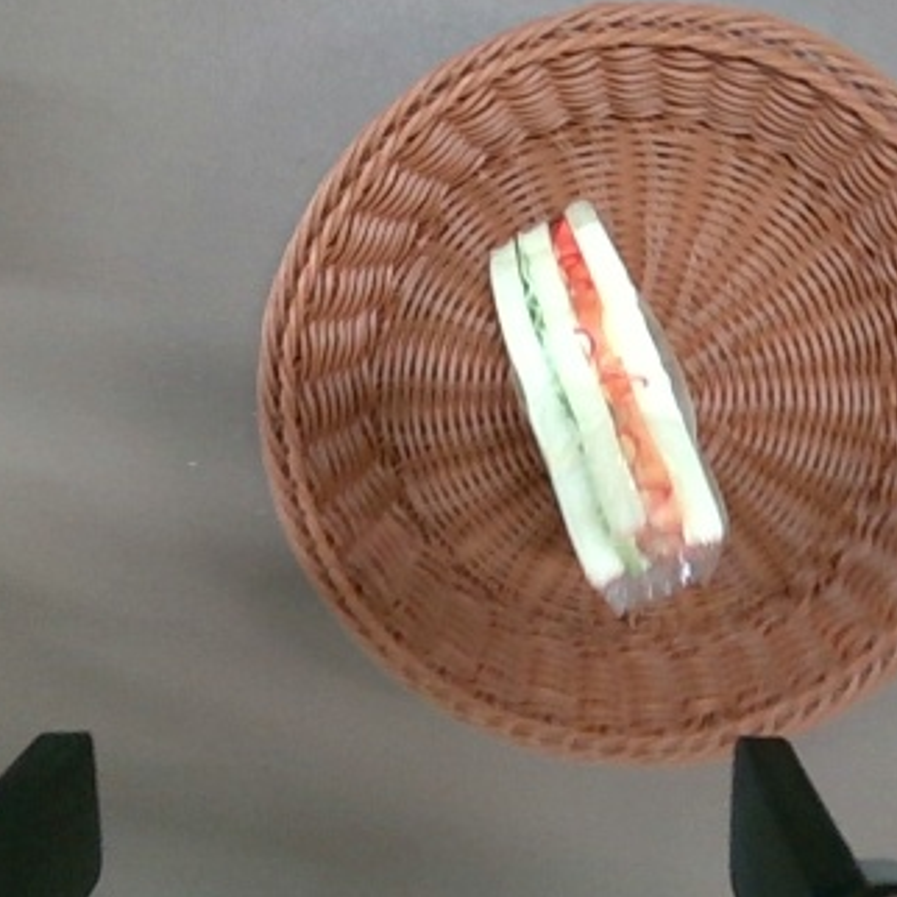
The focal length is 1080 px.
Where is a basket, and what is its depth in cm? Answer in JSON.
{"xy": [388, 196], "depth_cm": 41.2}
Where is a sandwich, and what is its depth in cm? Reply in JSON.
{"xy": [608, 405], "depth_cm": 36.9}
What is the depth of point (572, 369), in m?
0.381
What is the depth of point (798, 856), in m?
0.115
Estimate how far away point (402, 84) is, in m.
0.443
